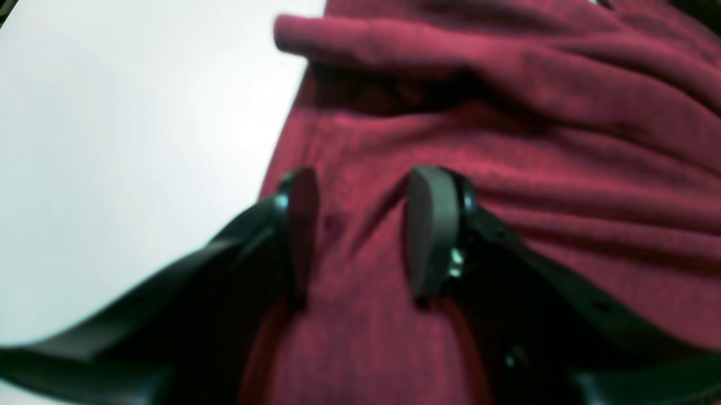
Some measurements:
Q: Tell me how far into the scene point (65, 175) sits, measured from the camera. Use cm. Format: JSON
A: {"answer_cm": 14.5}
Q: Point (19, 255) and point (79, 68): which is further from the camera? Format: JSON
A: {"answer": "point (79, 68)"}
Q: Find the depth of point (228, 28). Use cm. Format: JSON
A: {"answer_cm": 16.1}
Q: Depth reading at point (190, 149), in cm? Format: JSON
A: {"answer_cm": 14.1}
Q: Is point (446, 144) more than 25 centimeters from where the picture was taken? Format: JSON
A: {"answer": false}
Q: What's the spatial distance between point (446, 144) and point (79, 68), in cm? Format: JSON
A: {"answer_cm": 20.2}
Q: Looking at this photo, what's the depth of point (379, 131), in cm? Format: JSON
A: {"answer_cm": 12.8}
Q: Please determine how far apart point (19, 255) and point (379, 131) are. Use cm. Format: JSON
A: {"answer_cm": 17.1}
